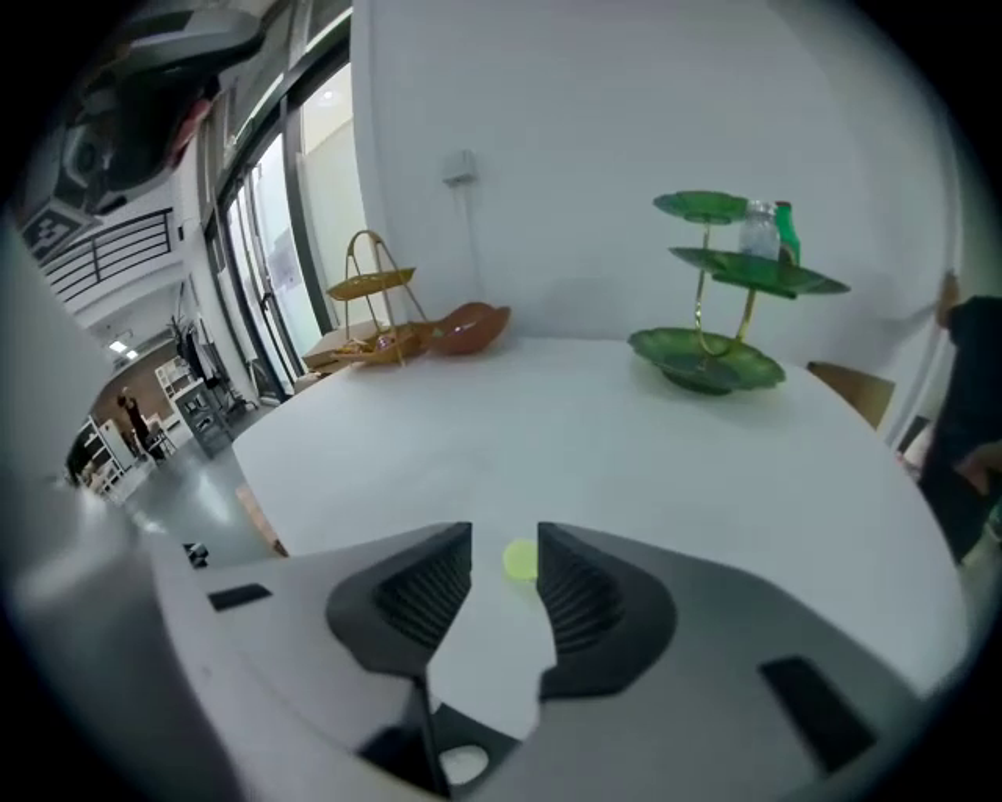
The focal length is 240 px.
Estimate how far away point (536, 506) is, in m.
0.19
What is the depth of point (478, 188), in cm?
51.9
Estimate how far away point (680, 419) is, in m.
0.25
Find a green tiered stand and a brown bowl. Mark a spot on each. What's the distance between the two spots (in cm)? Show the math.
Green tiered stand: pixel (708, 364), depth ≈ 30.2 cm
Brown bowl: pixel (467, 329), depth ≈ 46.1 cm
Offset in the image plane ≈ 40.5 cm
Depth offset = 46.1 − 30.2 = 15.9 cm
Distance = √(offset in the image plane² + depth offset²) = √(40.5² + 15.9²) = 43.5 cm
